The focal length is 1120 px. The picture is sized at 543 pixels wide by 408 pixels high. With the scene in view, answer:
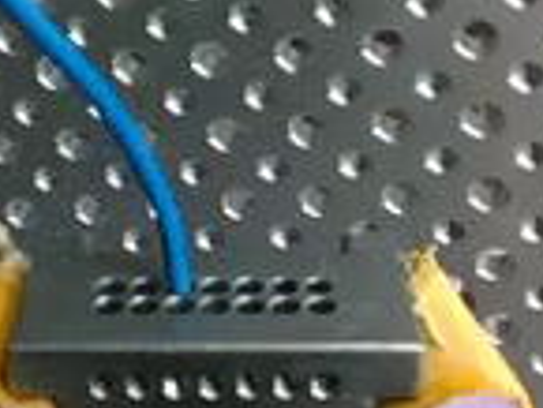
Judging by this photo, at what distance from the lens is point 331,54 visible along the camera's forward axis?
256 millimetres

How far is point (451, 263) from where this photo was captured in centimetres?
28.1

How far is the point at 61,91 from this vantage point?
10.77 inches

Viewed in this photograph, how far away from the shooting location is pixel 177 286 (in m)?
0.121

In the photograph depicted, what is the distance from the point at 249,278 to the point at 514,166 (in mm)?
152

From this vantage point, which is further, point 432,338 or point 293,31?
point 293,31

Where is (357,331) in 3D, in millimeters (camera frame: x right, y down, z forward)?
(9, 13, 116)

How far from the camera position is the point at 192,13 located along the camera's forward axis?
256mm

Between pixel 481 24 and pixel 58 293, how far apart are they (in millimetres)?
154

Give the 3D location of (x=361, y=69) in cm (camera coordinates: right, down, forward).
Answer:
(2.0, -3.1, 25.7)

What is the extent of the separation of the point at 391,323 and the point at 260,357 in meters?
0.014

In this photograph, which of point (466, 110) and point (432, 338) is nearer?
point (432, 338)

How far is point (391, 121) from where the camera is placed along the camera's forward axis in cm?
26.6

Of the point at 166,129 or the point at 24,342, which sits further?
the point at 166,129

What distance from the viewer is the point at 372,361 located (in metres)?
0.115

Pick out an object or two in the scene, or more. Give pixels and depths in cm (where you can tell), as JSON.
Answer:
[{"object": "connector", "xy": [215, 346], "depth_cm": 11.3}, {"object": "blue cable", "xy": [16, 13]}]

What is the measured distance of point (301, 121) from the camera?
0.887 feet

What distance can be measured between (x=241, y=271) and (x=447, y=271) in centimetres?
16.4
